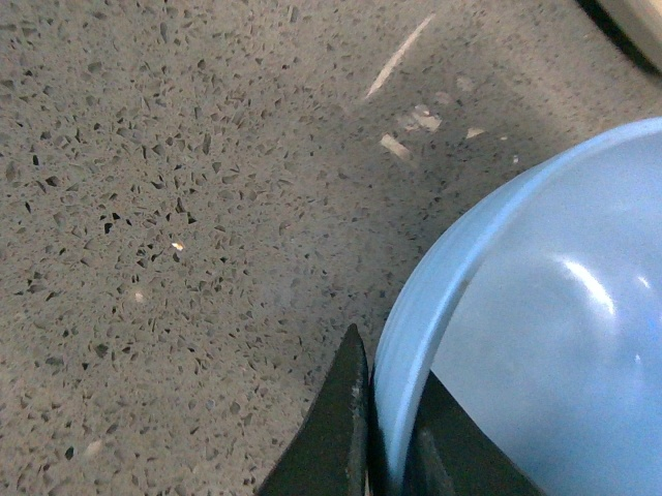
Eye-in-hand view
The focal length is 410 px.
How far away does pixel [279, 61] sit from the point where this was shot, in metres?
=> 0.137 m
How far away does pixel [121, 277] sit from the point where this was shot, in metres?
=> 0.113 m
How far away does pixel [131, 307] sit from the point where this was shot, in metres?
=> 0.113 m
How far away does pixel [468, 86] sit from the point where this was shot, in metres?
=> 0.169 m
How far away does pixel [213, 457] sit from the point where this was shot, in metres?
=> 0.119 m
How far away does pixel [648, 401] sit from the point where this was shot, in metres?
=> 0.137 m
